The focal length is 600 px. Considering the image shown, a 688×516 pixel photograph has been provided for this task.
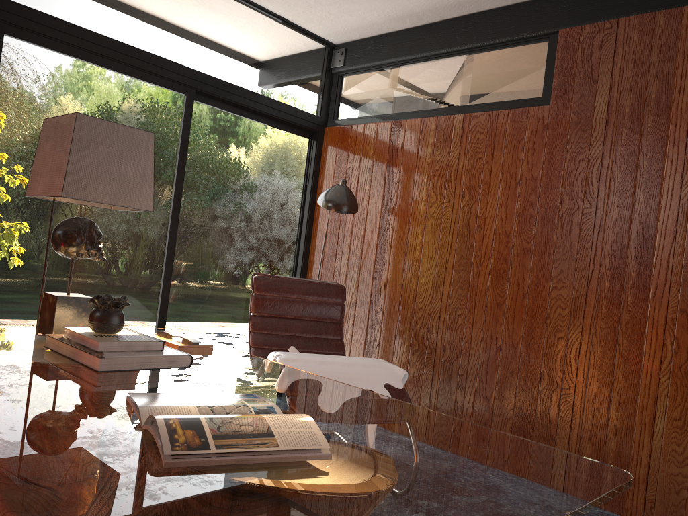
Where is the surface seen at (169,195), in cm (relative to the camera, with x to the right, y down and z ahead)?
(-102, -36, 348)

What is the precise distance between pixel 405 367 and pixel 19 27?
107 inches

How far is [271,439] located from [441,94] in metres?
3.04

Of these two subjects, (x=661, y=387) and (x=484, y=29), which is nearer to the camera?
(x=661, y=387)

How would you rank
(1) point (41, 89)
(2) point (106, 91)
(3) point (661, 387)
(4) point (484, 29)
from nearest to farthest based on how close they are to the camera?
(3) point (661, 387) → (1) point (41, 89) → (2) point (106, 91) → (4) point (484, 29)

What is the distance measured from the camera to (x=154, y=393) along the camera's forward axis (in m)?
1.34

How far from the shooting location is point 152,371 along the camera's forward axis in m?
1.63

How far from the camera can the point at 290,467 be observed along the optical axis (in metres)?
1.01

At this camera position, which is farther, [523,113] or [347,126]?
[347,126]

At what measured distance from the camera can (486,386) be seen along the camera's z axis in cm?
326

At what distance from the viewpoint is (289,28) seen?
4.03 m

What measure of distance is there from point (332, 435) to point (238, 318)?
9.22 feet

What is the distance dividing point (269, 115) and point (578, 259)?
7.07 ft

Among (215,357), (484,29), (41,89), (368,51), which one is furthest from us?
(368,51)

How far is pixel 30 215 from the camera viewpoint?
2.93 metres

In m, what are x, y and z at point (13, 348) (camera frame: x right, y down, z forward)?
(-0.95, 0.26, 1.72)

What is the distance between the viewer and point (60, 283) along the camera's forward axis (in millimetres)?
3061

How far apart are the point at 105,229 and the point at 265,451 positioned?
2507 millimetres

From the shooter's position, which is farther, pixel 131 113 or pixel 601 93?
pixel 131 113

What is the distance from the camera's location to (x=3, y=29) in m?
2.77

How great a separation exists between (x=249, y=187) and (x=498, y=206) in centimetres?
162

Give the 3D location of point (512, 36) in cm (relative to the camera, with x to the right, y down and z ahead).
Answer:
(95, -124, 335)

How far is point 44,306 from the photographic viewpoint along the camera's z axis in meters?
2.02
